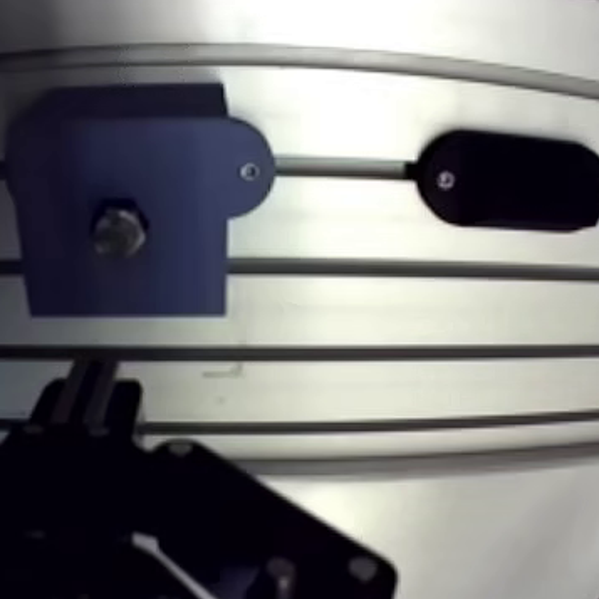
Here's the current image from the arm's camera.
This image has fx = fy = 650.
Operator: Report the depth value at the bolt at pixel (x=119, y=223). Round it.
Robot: 0.21m
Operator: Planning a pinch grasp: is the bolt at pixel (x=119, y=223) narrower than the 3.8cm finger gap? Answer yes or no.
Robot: yes
